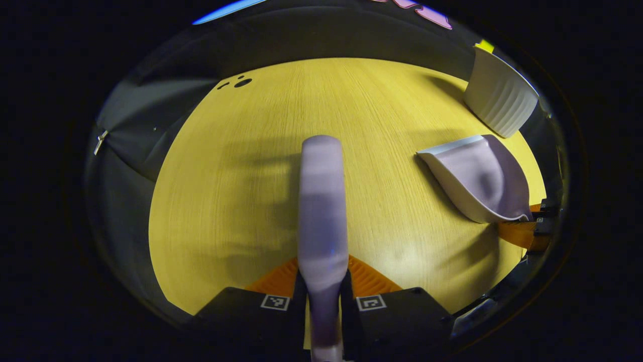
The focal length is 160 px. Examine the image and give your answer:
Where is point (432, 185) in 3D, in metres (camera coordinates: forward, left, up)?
(0.169, -0.141, -0.002)

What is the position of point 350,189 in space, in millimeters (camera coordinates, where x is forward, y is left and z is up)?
(177, -33, -6)

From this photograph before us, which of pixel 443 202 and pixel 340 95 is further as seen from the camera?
pixel 340 95

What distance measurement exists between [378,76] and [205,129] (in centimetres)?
40.0

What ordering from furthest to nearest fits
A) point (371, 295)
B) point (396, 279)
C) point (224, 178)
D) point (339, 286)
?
point (224, 178) > point (396, 279) > point (339, 286) > point (371, 295)

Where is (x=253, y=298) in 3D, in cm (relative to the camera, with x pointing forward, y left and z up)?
(6.0, 3.7, -7.0)

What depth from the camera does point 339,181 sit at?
129mm

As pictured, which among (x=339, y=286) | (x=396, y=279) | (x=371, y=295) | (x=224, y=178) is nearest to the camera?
(x=371, y=295)

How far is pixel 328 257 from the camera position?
0.331 ft

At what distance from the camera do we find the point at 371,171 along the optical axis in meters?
0.184

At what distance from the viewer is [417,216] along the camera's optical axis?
0.157 m

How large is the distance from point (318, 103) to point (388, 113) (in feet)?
0.386

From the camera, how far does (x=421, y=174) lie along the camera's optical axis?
176mm

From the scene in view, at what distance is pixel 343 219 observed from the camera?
0.117 metres

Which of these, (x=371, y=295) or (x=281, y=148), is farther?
(x=281, y=148)

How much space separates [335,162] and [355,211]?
6.7cm

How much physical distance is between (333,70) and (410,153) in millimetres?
299

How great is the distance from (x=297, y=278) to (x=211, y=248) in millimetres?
140

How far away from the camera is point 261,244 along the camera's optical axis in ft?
0.517

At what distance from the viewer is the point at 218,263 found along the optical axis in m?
0.149

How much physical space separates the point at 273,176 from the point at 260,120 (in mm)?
125

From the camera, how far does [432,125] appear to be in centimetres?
20.8

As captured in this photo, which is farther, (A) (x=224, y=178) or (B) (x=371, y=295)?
(A) (x=224, y=178)
